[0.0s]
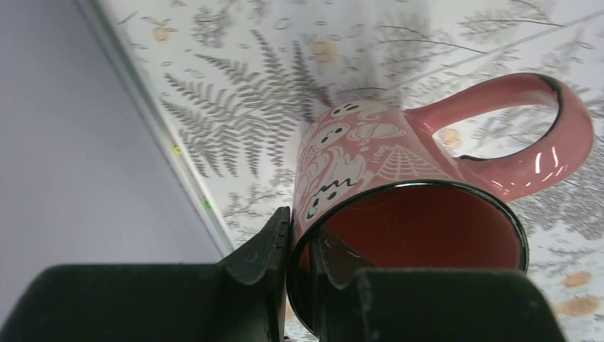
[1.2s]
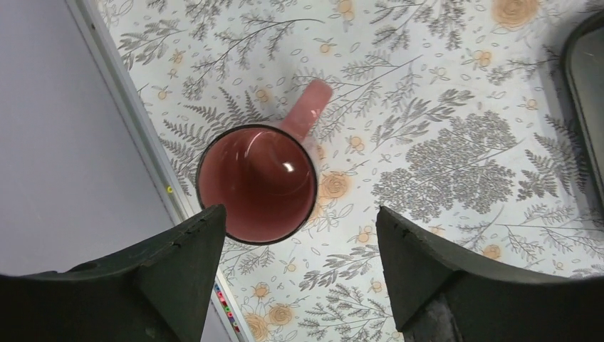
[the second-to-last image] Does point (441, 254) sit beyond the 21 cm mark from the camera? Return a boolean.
false

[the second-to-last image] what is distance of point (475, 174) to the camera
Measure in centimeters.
10.7 cm

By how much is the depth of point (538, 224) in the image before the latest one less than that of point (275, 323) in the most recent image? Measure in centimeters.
12.5 cm

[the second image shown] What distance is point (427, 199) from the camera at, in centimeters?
32.5 cm

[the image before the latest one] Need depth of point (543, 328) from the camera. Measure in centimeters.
3.1 cm

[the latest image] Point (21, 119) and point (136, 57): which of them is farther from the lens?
point (136, 57)

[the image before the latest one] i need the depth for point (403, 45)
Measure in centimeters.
18.9 cm

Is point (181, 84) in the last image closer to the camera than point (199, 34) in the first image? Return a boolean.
false

